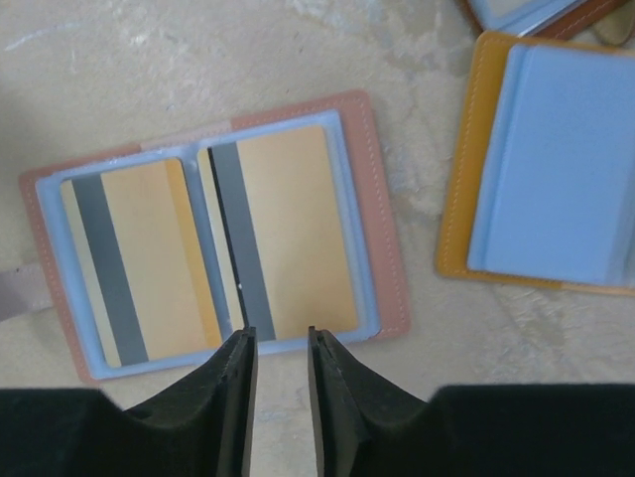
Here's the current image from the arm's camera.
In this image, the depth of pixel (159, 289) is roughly 19.4 cm.
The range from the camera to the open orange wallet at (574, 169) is 19.0 cm.
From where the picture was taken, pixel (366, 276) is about 20.1 cm away.
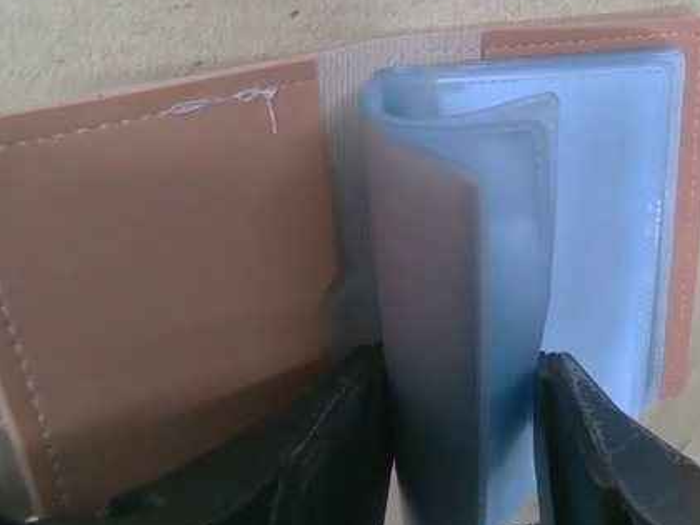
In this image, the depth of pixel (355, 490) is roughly 11.2 cm.
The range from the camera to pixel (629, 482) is 7.5 cm.
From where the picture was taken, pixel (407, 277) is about 13.1 cm away.
